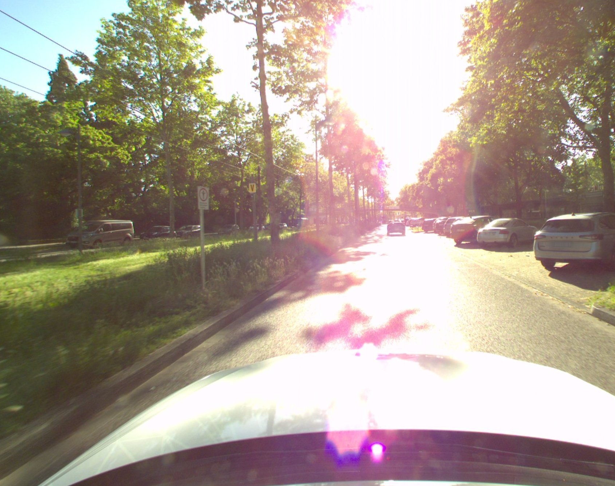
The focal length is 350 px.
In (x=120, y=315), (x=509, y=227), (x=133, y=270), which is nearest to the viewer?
(x=120, y=315)

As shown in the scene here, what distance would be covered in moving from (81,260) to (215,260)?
997cm

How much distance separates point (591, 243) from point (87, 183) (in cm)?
3290

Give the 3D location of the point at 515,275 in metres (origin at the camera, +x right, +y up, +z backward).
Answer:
(5.39, -0.86, -8.38)

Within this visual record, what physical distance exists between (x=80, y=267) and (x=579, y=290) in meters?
15.9

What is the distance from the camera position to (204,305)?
640 cm

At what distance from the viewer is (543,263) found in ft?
28.8

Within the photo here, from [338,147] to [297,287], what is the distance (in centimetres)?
2797

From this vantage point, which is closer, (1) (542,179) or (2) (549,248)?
(2) (549,248)

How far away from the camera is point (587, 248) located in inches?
288

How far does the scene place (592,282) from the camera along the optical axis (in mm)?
6721

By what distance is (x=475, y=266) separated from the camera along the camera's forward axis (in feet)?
34.4

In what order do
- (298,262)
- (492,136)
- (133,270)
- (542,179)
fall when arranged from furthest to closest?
1. (542,179)
2. (492,136)
3. (133,270)
4. (298,262)

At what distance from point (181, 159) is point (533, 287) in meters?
41.6

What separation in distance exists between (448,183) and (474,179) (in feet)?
66.6

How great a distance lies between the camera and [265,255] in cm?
973

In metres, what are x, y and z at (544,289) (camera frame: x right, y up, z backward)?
(4.89, -0.99, -6.60)

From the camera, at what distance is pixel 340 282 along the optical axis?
348 inches

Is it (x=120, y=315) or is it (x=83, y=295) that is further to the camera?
(x=83, y=295)

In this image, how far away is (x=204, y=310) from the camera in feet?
19.9

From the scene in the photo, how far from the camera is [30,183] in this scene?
29.6 meters

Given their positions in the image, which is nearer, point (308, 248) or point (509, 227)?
point (308, 248)

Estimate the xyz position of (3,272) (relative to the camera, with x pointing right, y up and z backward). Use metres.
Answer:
(-9.38, -0.85, -13.64)
